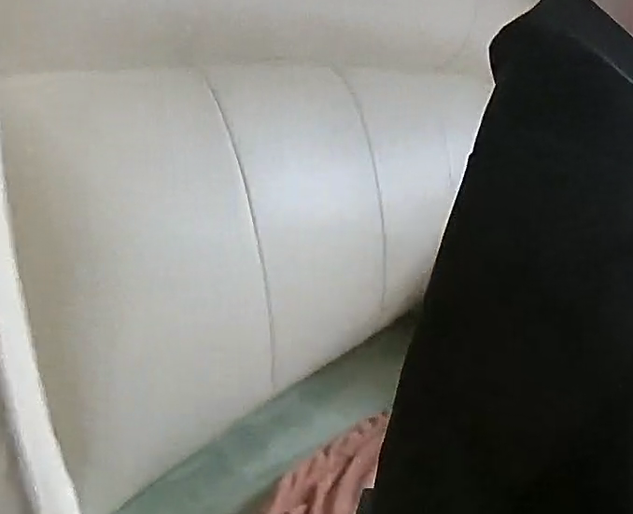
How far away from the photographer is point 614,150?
0.291 ft

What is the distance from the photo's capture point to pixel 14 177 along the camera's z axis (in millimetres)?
343

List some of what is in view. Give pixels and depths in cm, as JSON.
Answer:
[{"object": "cream padded headboard", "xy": [247, 197], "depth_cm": 51.1}, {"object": "large black garment", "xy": [621, 365], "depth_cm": 8.3}, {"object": "green sheet", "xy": [247, 458], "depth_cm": 59.2}]

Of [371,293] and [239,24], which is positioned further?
[371,293]

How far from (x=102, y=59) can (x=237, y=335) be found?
0.893ft

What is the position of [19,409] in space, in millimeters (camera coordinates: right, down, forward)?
(-180, 80, 301)

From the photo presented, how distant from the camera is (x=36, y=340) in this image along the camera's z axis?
35.7 centimetres

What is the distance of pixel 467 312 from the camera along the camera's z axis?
3.46 inches

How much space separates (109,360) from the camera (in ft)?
1.34

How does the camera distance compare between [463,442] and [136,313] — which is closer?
[463,442]

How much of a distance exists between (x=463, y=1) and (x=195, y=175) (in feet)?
1.99

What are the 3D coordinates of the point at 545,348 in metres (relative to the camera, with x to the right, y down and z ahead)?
(0.036, 0.014, 0.084)

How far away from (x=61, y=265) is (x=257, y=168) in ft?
0.69

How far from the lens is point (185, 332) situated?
0.47 metres

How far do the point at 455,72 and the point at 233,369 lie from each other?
635mm

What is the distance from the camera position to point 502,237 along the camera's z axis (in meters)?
0.09

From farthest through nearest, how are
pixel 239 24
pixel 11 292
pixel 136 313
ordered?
pixel 239 24 > pixel 136 313 > pixel 11 292

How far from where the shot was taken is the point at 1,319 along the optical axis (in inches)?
11.45
